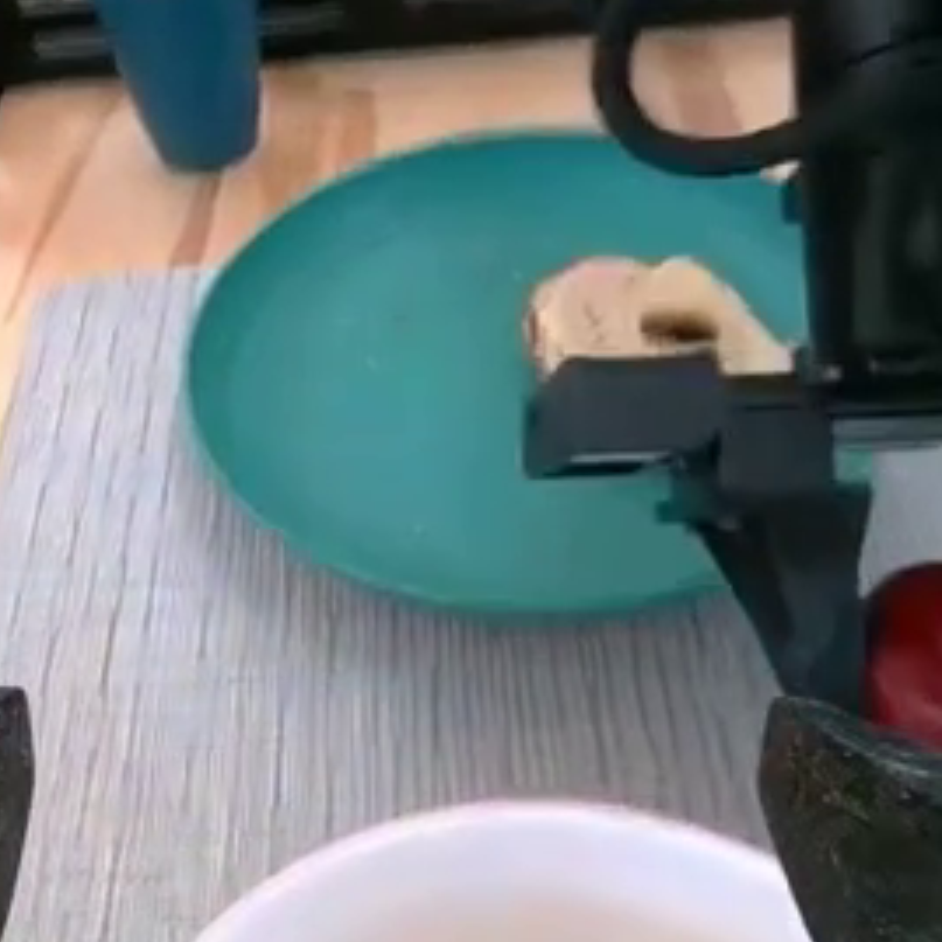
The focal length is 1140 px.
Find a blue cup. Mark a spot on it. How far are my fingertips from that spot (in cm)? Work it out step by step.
Where the fingertips would meet: pixel (413, 744), depth ~ 10.9 cm
Blue cup: pixel (201, 68), depth ~ 54.1 cm
Ahead = object depth - fingertip depth = 54.1 - 10.9 = 43.2 cm
Right of the fingertips ~ -5.9 cm
Down from the fingertips ~ -24.9 cm
Distance = sqrt(ahead**2 + right**2 + down**2) = sqrt(43.2**2 + (-5.9)**2 + (-24.9)**2) = 50.2 cm
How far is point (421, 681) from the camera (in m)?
0.370
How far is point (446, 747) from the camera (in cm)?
35.4
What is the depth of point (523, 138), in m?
0.495
